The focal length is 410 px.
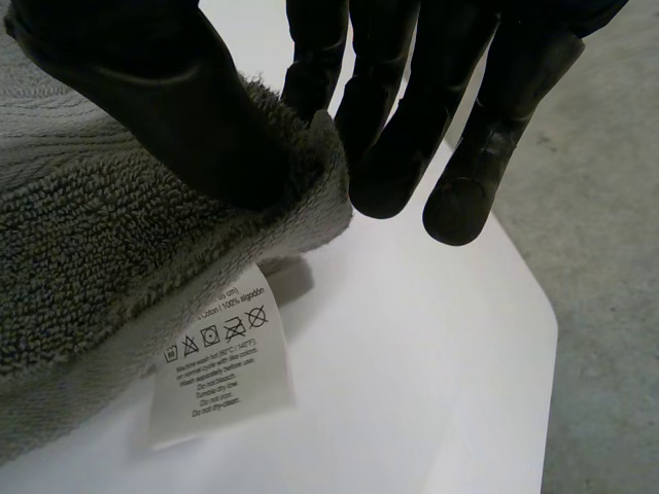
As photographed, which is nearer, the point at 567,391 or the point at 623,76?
the point at 623,76

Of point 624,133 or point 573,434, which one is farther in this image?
point 573,434

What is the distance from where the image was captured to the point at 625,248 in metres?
0.528

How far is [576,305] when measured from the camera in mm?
585

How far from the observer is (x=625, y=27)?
450 millimetres

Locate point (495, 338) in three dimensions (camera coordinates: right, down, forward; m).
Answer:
(0.197, 0.110, 0.468)

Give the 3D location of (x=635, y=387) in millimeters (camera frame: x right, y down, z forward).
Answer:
(452, 210, 585)

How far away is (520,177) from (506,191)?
0.028 m

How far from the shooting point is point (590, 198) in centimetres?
52.7

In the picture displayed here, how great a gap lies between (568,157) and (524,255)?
0.498ft

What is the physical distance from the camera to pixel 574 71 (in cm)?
48.7

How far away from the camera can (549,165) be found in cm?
53.8

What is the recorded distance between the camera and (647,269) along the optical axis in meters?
0.524

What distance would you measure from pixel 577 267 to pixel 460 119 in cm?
26.4

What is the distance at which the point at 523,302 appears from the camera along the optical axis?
1.781 feet

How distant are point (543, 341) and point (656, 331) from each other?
161 millimetres
